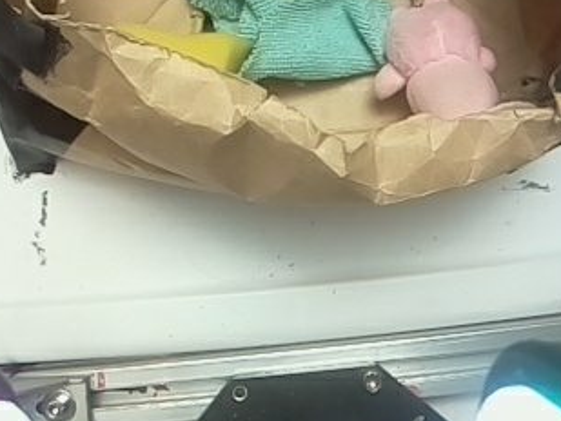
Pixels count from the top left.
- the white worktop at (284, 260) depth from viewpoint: 29.4 centimetres
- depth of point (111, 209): 29.1 centimetres
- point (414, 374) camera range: 29.5 centimetres
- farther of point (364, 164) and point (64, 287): Point (64, 287)
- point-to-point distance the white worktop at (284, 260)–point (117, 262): 8.2 centimetres
